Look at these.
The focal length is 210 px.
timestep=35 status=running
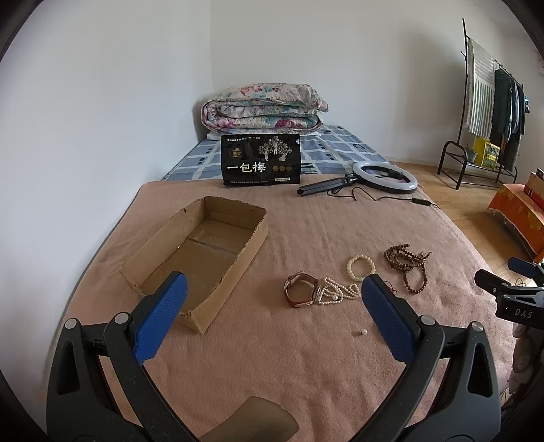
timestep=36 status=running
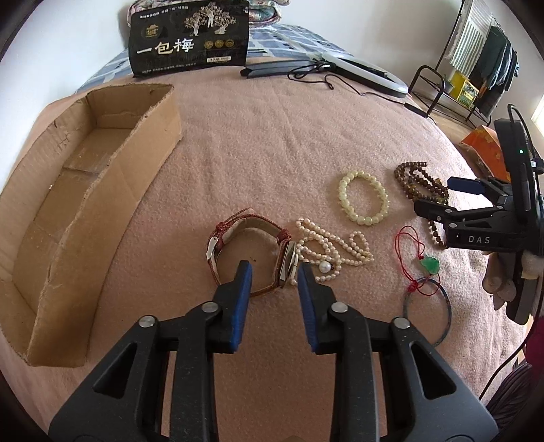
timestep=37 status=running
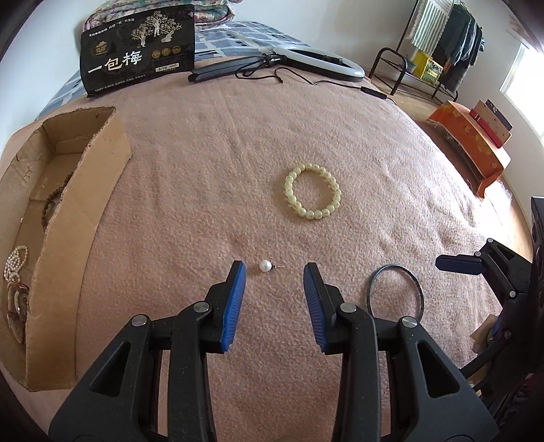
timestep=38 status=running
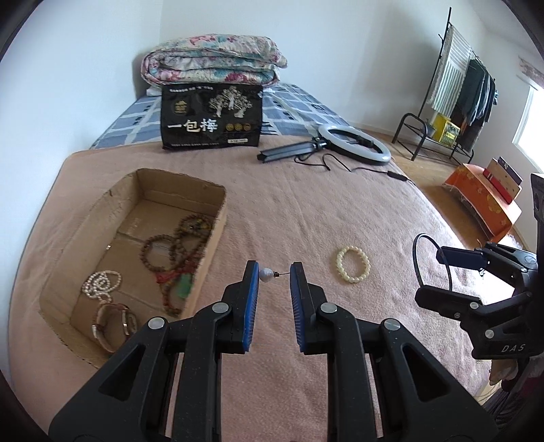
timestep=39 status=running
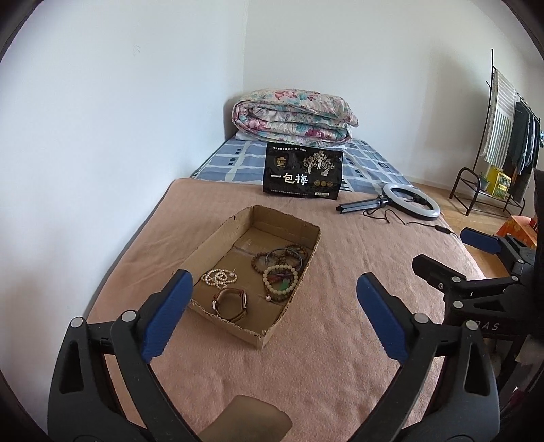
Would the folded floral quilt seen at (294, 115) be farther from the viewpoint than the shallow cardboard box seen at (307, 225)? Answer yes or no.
yes
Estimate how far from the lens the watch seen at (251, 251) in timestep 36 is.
around 14.9 cm
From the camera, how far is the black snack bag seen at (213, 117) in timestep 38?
around 42.1 cm
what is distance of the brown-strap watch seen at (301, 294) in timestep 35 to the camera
around 31.8 cm
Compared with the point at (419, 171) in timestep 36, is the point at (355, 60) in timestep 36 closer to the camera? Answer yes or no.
no
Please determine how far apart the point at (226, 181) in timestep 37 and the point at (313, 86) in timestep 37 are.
around 29.1 cm
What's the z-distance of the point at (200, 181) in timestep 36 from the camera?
around 17.7 cm
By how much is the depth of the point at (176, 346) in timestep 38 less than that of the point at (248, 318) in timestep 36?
6.1 cm
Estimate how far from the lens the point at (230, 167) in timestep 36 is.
around 19.0 cm
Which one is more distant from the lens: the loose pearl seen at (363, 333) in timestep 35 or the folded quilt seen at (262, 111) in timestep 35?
the folded quilt
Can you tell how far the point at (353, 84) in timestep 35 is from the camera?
around 140.3 cm
